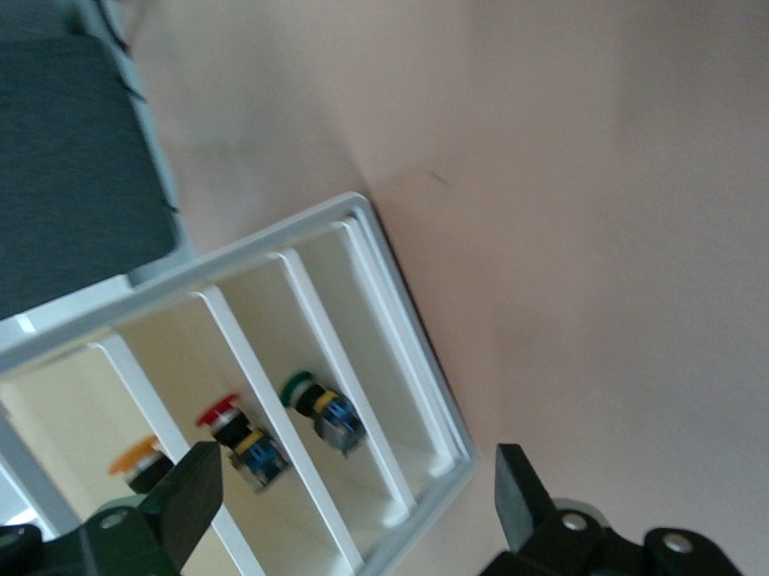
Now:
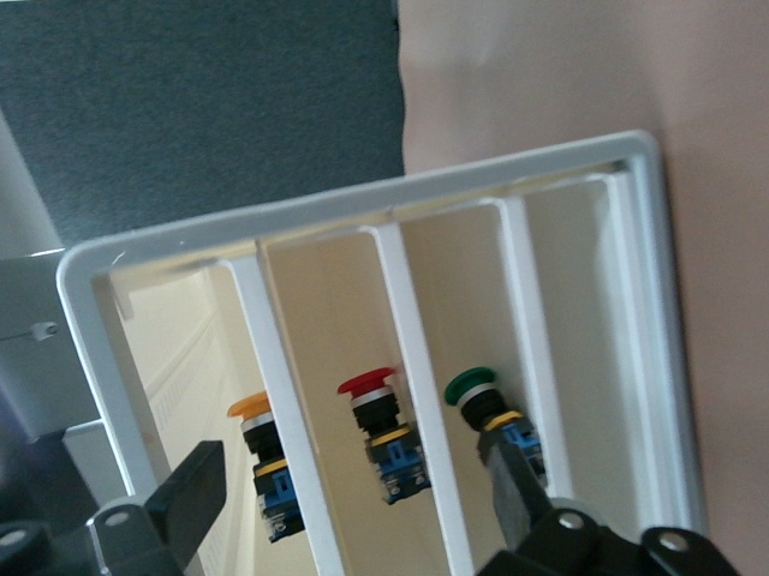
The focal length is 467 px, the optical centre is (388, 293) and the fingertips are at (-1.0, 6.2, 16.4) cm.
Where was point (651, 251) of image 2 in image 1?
[384, 265]
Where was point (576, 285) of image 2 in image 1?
[347, 297]
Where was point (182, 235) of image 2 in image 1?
[54, 334]
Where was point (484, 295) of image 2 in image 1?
[288, 320]
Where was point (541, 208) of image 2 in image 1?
[309, 252]
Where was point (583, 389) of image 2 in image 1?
[372, 366]
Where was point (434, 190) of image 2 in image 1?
[234, 257]
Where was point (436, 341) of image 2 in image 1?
[263, 363]
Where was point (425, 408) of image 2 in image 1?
[273, 411]
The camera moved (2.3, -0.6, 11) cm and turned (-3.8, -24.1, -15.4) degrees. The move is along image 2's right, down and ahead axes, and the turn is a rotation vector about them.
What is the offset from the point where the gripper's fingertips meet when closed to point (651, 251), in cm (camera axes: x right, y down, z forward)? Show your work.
Match in image 1: (384, 265)
Lens distortion: too large to triangulate
Estimated depth ≈ 25.4 cm
Right of the camera ≈ 14.5 cm
Down from the camera ≈ -2.3 cm
From the fingertips = (right, down, depth) - fingertips = (14.5, -2.3, 25.4) - (-1.0, 6.2, 16.4) = (15.5, -8.5, 9.0) cm
Would closing now pinch that exact spot? no
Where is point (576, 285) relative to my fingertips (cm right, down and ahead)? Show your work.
Match in image 1: (347, 297)
Lens distortion: small
Without the rotation = (347, 297) rotated by (3.8, 24.1, 15.4) degrees = (552, 281)
Shift in x = 552 - 576 = -24 px
Pixels from centre = 552 - 388 = 164 px
Depth = (focal length * move right - pixels from centre * move ahead) / shift = (467 * 2.3 - 164 * 11) / (-24) = (1074.1 - 1804) / (-24) = -729.9 / (-24) = 30.4 cm
Right of the camera = (x - centre x) * depth / focal length = (576 - 388) * 30.4 / 467 = 12.2 cm
Down from the camera = (y - centre y) * depth / focal length = (285 - 293) * 30.4 / 467 = -0.5 cm
From the fingertips = (right, down, depth) - fingertips = (12.2, -0.5, 30.4) - (-1.0, 6.2, 16.4) = (13.2, -6.7, 14.0) cm
Would closing now pinch that exact spot? no
